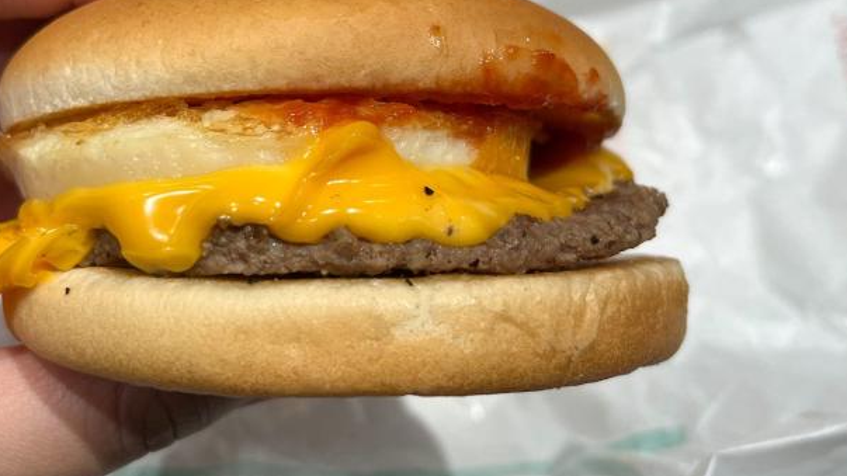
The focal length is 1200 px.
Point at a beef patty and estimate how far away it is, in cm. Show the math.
Pixel: (424, 254)
Edges: (83, 263), (656, 225)
Span in pixels = √((656 − 83)² + (263 − 225)²) = 574 px
Actual span ≈ 8.4 cm
Distance from the camera = focal length × actual span / span in pixels = 1200 × 8.4 / 574 = 17.6 cm
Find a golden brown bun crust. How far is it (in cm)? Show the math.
Pixel: (360, 330)
Edges: (17, 330), (686, 325)
Span in pixels = √((686 − 17)² + (330 − 325)²) = 669 px
Actual span ≈ 9.2 cm
Distance from the camera = focal length × actual span / span in pixels = 1200 × 9.2 / 669 = 16.5 cm
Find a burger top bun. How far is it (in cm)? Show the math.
Pixel: (315, 45)
Edges: (24, 45), (601, 49)
Span in pixels = √((601 − 24)² + (49 − 45)²) = 577 px
Actual span ≈ 8.4 cm
Distance from the camera = focal length × actual span / span in pixels = 1200 × 8.4 / 577 = 17.5 cm
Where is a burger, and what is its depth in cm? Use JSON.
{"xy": [325, 190], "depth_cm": 17.3}
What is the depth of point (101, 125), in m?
0.188
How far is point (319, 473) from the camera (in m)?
0.253
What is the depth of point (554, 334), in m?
0.167
